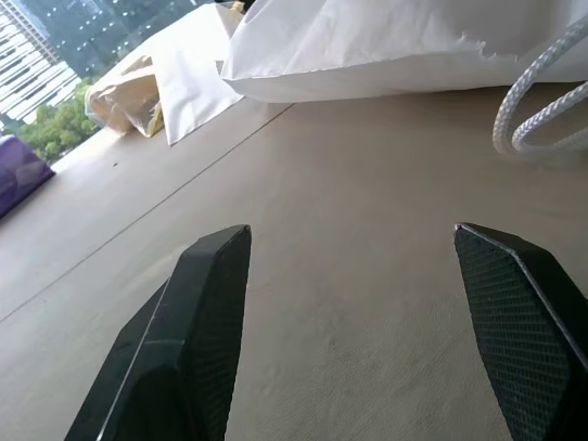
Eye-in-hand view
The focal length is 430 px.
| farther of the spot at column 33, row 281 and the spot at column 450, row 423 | the spot at column 33, row 281 |
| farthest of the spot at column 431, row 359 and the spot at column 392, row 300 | the spot at column 392, row 300 |
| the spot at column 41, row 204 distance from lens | 479 millimetres |
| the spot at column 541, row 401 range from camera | 64 millimetres |
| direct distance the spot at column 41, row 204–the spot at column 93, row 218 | 178 millimetres |
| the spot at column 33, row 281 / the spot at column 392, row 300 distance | 284 millimetres |
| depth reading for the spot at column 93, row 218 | 347 millimetres |
